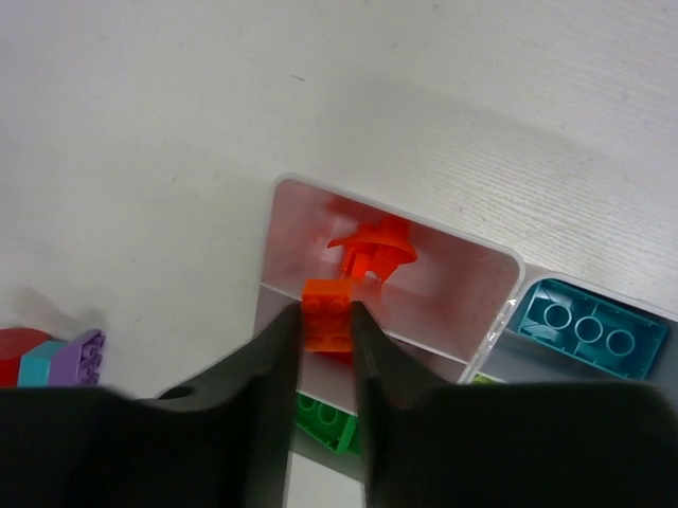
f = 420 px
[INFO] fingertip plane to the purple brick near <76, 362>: 2 inches
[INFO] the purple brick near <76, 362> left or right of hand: left
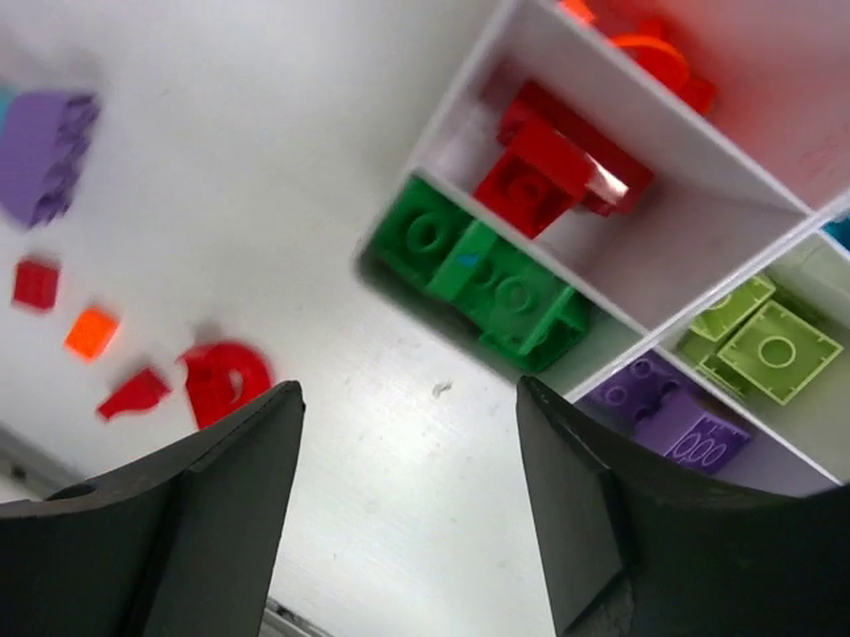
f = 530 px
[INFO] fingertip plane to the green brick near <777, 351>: 2 inches
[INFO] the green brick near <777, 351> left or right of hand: right
